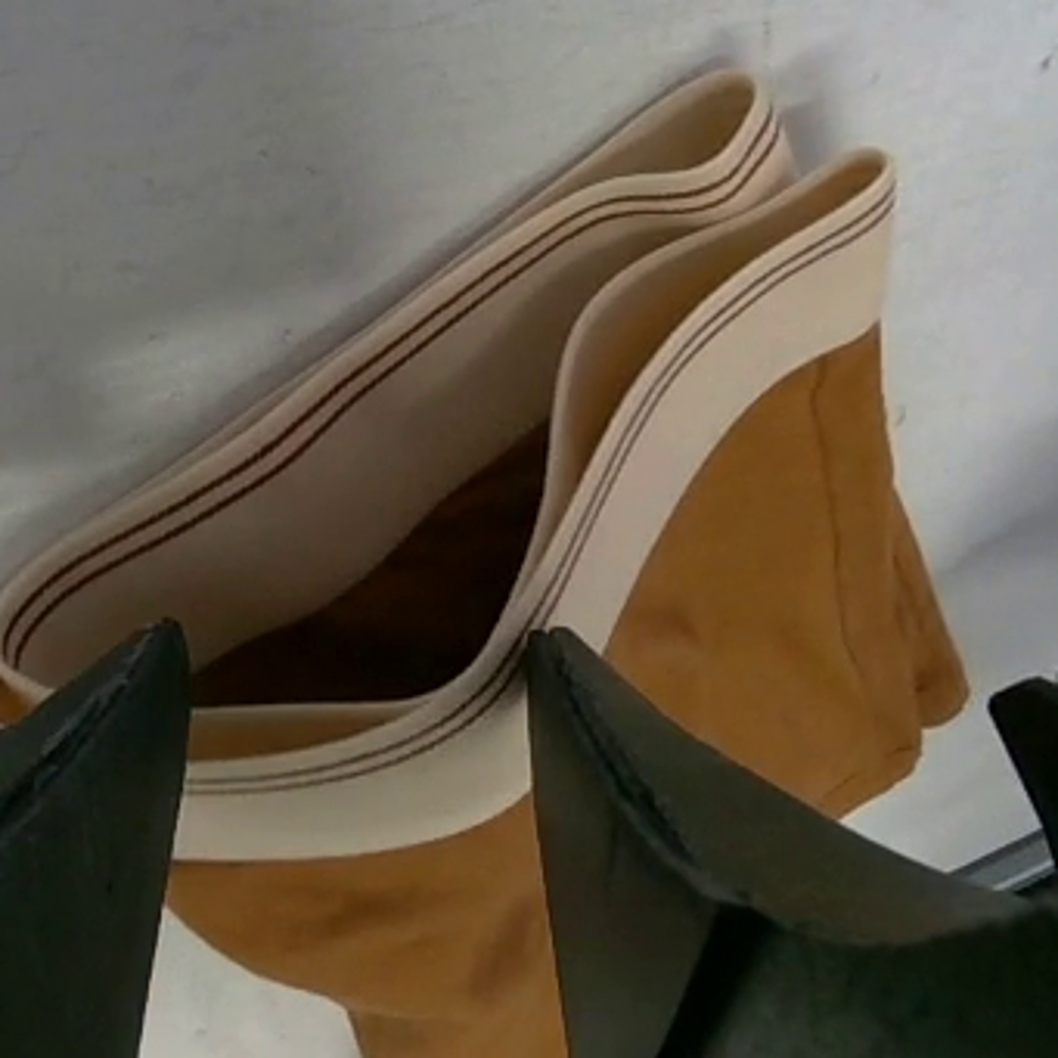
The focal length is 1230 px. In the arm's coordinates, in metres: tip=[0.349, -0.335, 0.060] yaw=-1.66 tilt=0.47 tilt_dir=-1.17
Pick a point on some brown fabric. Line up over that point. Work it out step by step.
Brown fabric: at (786, 634)
Where the gripper would land: (269, 484)
Error right in the picture ≈ 0.102 m
Error up in the picture ≈ -0.066 m
Picture right, in the arm's axes = (cos(yaw), sin(yaw)) = (cos(-1.66), sin(-1.66)) = (-0.089, -0.996)
Picture up, in the arm's axes = (-sin(yaw), cos(yaw)) = (0.996, -0.089)
Move = error right × picture right + error up × picture up = 0.102 × (-0.089, -0.996) + (-0.066) × (0.996, -0.089) = (-0.075, -0.096) m
Target = tip + move = (0.349, -0.335) + (-0.075, -0.096) = (0.274, -0.431) m
Distance to move = √((-0.075)² + (-0.096)²) = 0.122 m
Lined up before moving (within 0.02 m)? 0.122 ≥ 0.02, so no
